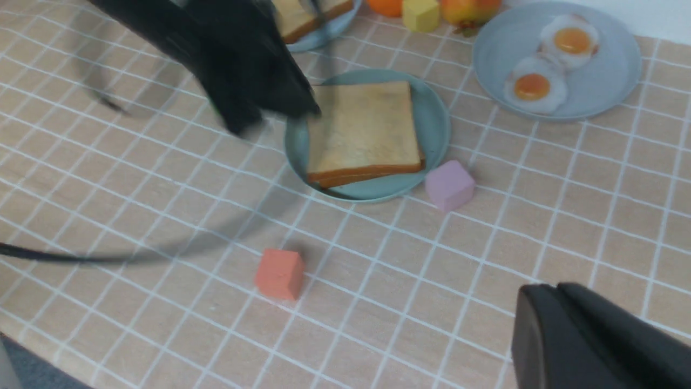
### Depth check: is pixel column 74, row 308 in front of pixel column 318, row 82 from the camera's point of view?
Yep.

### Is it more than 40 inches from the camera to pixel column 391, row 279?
Nope.

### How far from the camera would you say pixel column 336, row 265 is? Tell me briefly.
Looks like 19.5 inches.

